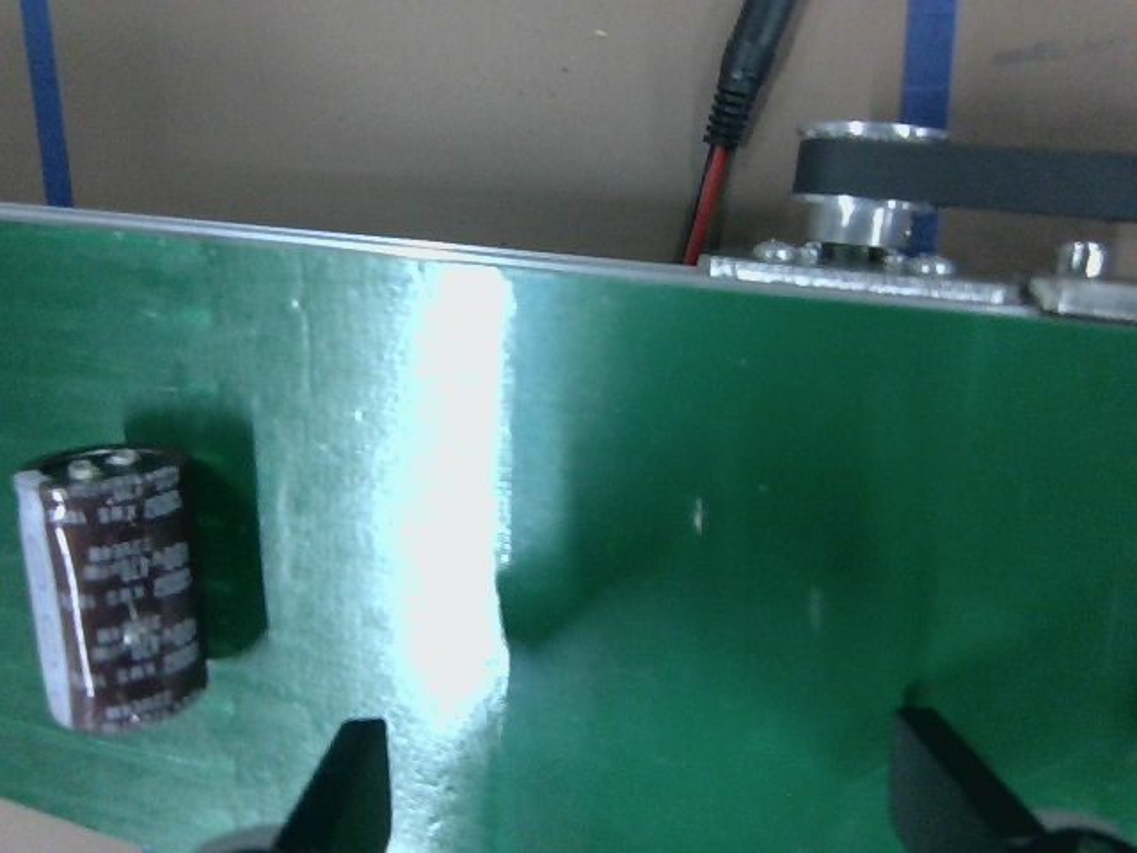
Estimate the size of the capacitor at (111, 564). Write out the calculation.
True size ≈ 5.7 cm
Opposite edges: (97, 449), (132, 728)
Size in the image = √((132 − 97)² + (728 − 449)²) = 281 px
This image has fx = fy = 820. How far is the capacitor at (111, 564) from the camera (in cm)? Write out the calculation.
Depth = focal length × true size ÷ size in the image = 820 × 5.7 ÷ 281 = 16.6 cm
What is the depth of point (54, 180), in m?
0.248
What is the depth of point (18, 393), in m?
0.183
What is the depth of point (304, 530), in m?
0.169
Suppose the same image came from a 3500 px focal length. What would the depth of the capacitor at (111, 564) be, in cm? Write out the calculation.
Depth = focal length × true size ÷ size in the image = 3500 × 5.7 ÷ 281 = 71.0 cm
